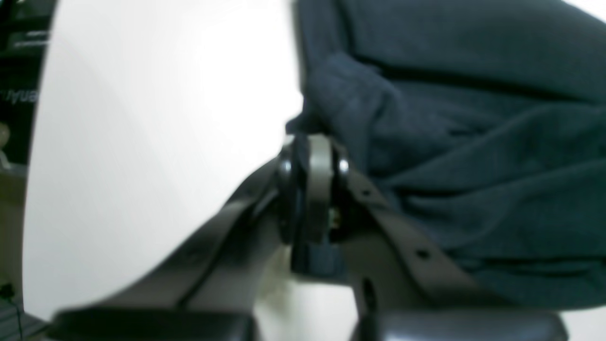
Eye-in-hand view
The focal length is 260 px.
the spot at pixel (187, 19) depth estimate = 171mm
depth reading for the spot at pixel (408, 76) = 157mm
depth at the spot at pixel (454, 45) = 154mm
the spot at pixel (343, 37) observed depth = 160mm
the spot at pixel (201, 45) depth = 170mm
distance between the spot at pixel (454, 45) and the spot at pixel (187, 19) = 172mm
